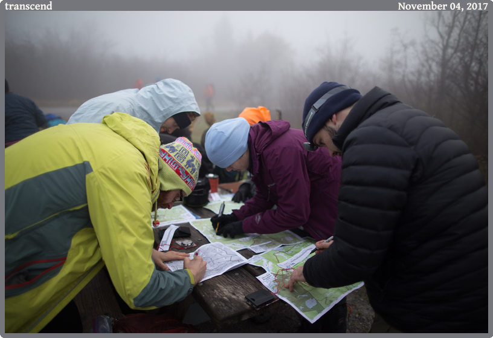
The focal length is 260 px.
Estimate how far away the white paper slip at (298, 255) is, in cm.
154.4
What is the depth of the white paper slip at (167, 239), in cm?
174.9
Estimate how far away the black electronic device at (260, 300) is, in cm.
116.7
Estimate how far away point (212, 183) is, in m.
2.86
